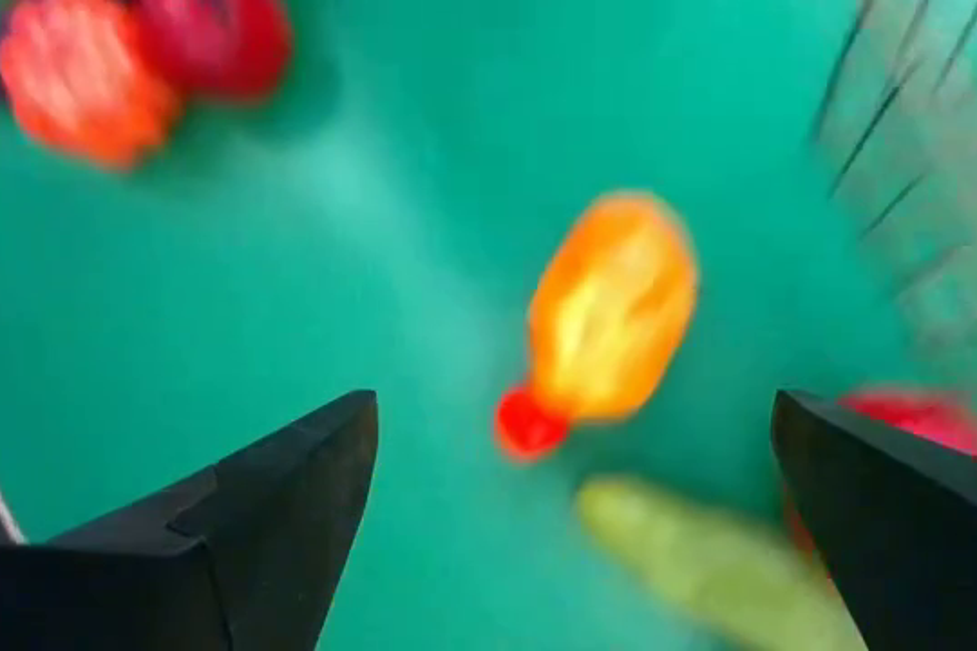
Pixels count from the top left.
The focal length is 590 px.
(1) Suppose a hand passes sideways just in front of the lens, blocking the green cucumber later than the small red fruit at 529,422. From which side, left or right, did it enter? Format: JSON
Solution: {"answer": "left"}
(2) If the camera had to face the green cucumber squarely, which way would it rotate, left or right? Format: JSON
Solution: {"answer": "right"}
